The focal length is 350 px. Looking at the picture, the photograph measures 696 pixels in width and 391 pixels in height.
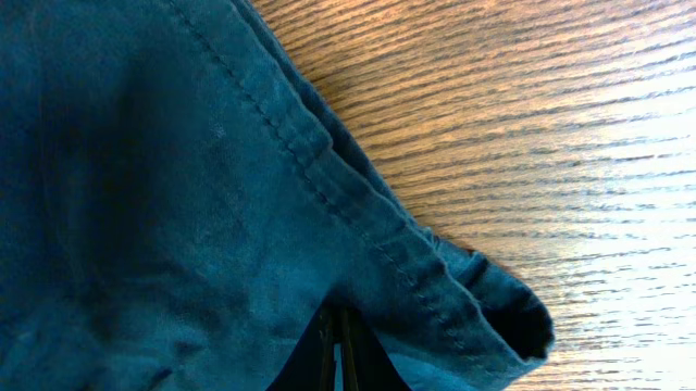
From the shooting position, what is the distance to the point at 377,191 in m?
0.084

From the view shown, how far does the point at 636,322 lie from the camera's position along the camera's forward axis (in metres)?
0.078

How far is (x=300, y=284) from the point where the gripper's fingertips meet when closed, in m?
0.016

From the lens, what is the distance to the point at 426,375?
0.092 m

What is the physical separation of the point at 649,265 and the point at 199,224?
110 millimetres

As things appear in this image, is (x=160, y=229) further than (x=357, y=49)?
Yes

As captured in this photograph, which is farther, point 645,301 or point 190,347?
point 190,347

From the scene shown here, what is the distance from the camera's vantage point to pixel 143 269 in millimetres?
111

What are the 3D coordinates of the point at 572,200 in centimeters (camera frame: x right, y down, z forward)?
(5.0, 0.1, 7.6)

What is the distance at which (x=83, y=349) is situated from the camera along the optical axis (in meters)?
0.131

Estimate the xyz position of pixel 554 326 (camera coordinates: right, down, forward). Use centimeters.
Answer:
(5.0, 3.1, 8.3)

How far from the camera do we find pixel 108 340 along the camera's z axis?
4.95 inches

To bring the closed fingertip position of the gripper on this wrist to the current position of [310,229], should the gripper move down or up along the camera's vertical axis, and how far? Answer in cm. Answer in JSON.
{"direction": "up", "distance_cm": 2.6}

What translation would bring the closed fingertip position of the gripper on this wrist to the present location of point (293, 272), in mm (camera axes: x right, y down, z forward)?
(-14, -14, 0)

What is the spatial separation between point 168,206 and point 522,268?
9.6 cm

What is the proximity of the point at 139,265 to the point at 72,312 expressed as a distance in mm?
43

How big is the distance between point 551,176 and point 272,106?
6.6cm

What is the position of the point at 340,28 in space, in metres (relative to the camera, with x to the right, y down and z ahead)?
(-0.001, -0.038, 0.080)

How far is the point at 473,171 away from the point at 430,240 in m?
0.019

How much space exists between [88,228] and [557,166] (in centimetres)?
13.5

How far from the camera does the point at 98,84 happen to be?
0.097m

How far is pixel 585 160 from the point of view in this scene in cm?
7.4

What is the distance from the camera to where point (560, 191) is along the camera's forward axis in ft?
0.249

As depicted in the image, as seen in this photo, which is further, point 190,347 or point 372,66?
point 190,347

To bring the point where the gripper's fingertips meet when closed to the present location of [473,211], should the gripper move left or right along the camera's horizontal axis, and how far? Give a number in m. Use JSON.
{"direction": "right", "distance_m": 0.030}
